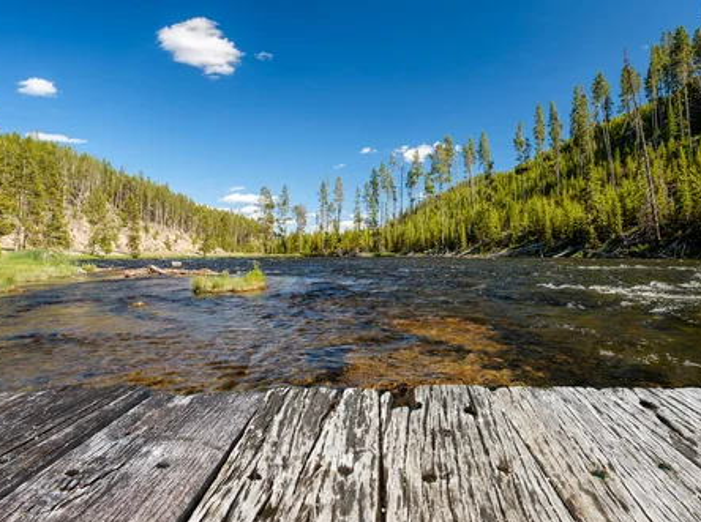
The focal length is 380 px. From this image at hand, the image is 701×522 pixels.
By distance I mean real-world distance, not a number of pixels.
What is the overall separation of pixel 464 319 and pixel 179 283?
62.6 ft

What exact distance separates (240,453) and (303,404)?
0.49 m

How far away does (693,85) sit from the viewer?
65.0m

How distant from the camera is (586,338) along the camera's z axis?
750cm

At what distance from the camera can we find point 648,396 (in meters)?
2.00

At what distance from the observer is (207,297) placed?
17.3m

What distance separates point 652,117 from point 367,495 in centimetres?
9062

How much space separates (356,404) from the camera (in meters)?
2.09

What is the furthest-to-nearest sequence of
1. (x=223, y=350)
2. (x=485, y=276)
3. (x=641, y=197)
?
(x=641, y=197) > (x=485, y=276) > (x=223, y=350)

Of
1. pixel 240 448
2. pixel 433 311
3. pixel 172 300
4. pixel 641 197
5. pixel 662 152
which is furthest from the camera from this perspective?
pixel 662 152

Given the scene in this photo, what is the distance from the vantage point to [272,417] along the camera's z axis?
2034 mm

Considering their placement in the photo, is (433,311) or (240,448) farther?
(433,311)

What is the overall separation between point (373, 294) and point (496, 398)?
47.7 feet

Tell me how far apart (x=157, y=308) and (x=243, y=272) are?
1591 cm

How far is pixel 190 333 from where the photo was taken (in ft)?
32.4

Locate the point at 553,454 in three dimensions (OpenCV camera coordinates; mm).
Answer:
(880, 838, 1531)

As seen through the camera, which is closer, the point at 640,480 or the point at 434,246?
the point at 640,480

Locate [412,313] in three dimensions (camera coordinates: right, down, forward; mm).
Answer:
(2003, 1611, 11536)

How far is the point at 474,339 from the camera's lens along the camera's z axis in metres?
8.00

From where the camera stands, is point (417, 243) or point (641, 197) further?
point (417, 243)

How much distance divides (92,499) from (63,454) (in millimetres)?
458

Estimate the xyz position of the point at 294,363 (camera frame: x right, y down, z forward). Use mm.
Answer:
(-930, 1847, 7015)

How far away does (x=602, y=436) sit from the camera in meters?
1.67
